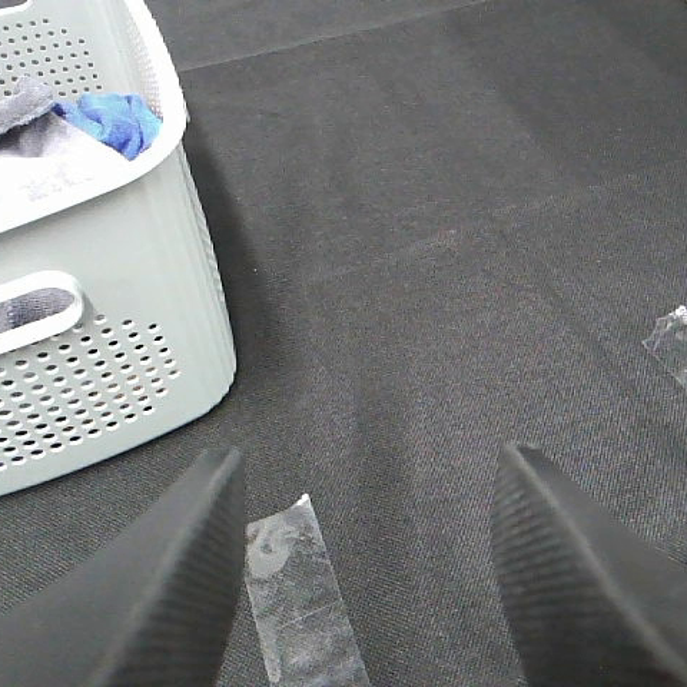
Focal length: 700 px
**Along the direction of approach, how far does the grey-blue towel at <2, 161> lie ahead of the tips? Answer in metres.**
0.371m

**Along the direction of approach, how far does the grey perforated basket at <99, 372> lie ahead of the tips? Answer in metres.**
0.234m

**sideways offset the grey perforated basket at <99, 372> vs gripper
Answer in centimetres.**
left: 13.5cm

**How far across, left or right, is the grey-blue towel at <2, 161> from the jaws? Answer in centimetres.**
left: 23.2cm

